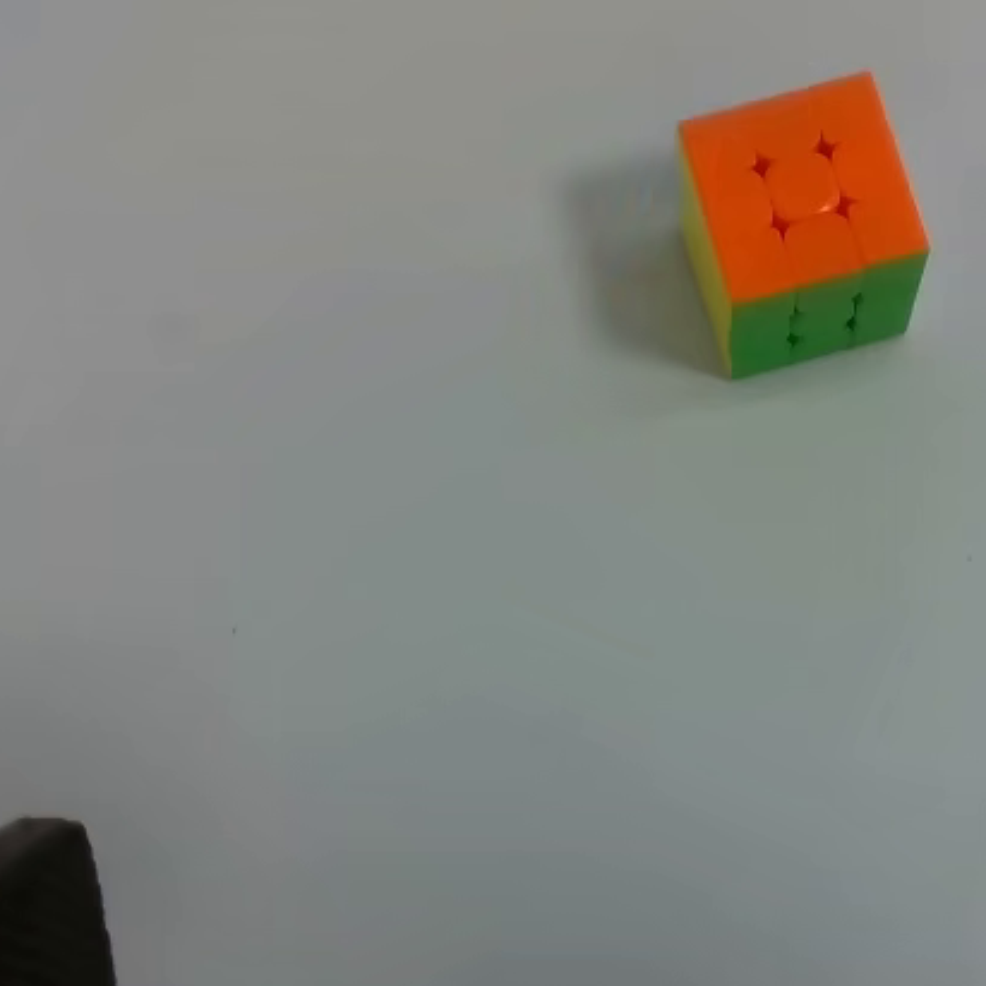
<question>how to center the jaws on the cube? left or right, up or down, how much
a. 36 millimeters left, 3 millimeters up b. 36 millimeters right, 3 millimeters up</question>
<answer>b. 36 millimeters right, 3 millimeters up</answer>
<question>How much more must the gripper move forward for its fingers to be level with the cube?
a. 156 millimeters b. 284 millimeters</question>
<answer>b. 284 millimeters</answer>
